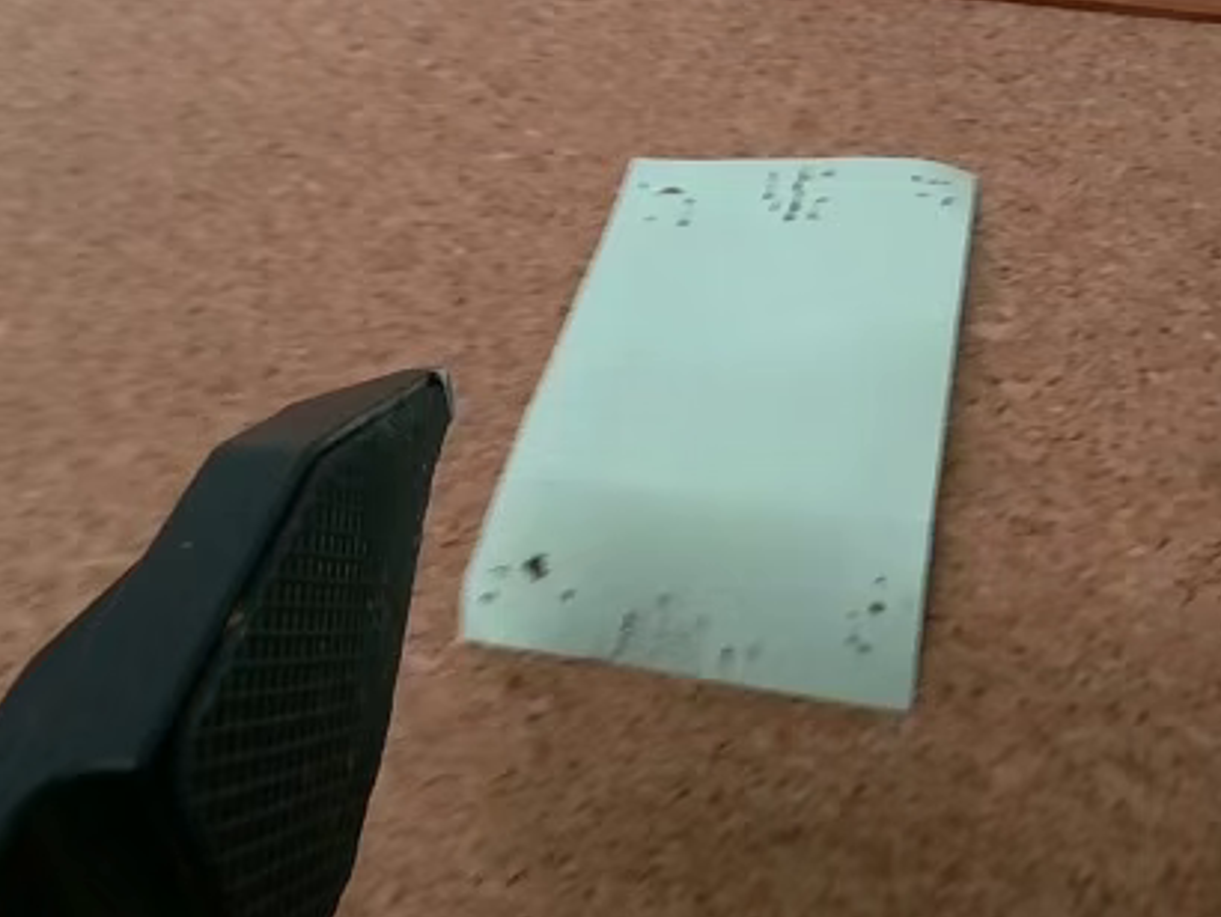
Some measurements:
How wide must the gripper open to fit around the green note, in cm? Return JSON. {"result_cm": 5.0}
depth of the green note
Report lengths in cm. Return JSON. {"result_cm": 13.8}
